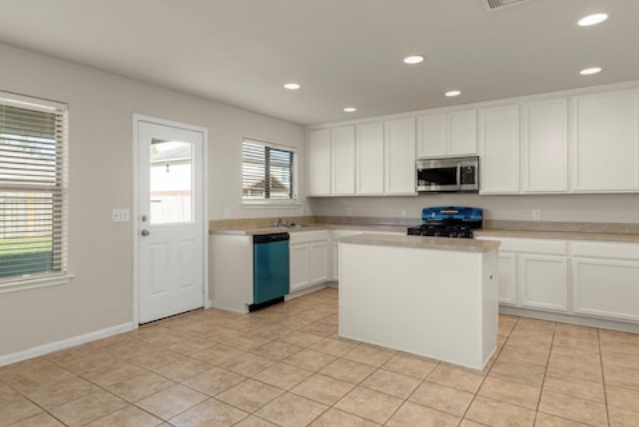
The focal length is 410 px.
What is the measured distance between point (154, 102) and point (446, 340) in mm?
3554

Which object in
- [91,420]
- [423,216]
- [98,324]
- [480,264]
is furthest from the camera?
[423,216]

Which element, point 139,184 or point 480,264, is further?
point 139,184

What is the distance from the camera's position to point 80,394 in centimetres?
264

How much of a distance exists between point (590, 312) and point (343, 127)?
3750mm

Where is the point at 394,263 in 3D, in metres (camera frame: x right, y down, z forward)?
(0.61, 0.41, 3.42)

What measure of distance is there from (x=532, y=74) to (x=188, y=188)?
3.72 metres

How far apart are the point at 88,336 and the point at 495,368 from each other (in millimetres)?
3404

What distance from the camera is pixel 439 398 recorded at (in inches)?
105

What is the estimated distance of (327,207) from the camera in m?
6.72

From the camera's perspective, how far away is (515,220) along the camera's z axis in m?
5.16

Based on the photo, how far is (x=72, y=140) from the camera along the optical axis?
3415mm

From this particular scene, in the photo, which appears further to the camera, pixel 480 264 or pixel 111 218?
pixel 111 218

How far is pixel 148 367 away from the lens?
3.08 metres

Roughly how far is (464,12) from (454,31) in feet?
0.93

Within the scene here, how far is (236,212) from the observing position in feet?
17.1

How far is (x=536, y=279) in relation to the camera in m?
4.40

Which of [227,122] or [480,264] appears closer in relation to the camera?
[480,264]

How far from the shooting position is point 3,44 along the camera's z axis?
2965 mm

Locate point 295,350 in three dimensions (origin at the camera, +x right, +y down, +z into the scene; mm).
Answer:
(-210, 1148, 3476)

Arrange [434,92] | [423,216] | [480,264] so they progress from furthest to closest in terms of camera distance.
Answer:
1. [423,216]
2. [434,92]
3. [480,264]

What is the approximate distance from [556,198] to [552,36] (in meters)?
2.45

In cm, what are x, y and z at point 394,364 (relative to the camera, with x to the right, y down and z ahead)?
(56, 115, 318)
